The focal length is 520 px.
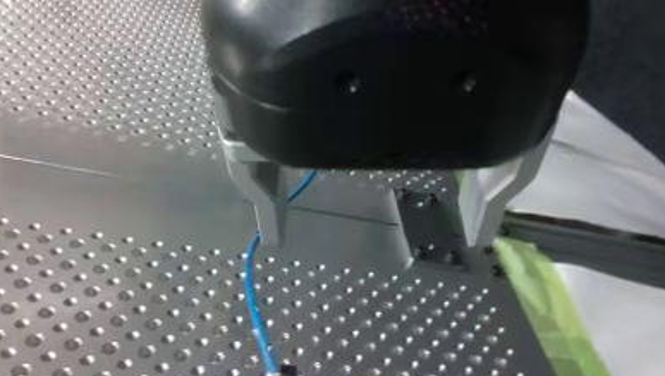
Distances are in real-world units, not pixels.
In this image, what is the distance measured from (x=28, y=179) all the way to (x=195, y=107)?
18.4 cm

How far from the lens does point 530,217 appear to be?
54.6 cm

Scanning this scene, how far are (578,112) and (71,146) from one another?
0.765 m

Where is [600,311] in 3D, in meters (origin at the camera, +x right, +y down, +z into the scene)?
(0.232, 0.107, 0.448)

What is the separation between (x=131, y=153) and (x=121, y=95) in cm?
9.7

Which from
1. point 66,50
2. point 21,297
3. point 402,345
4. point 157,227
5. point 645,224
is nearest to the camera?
point 21,297

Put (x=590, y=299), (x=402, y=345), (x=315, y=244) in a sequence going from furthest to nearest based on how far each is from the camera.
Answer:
(x=590, y=299) > (x=315, y=244) > (x=402, y=345)

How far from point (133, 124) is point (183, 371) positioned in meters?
0.264

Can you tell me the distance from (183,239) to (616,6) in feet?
2.850

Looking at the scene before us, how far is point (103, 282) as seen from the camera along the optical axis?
13.22 inches

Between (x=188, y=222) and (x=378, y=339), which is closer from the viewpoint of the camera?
(x=378, y=339)

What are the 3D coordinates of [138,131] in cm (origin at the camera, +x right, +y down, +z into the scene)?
(-17.5, -5.1, 47.7)

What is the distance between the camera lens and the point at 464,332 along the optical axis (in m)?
0.386

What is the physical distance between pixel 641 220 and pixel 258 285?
484 mm

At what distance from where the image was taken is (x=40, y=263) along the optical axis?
1.096 ft

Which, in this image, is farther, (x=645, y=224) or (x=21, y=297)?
(x=645, y=224)

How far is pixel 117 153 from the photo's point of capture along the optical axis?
1.453 feet

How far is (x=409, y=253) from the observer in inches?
17.20

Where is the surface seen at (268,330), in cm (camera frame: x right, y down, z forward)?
(-4.2, 9.3, 33.9)

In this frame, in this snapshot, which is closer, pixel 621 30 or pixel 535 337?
pixel 535 337

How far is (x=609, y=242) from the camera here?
0.553m

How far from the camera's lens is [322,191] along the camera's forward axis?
0.481 meters

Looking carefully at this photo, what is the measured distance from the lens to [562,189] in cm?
61.7
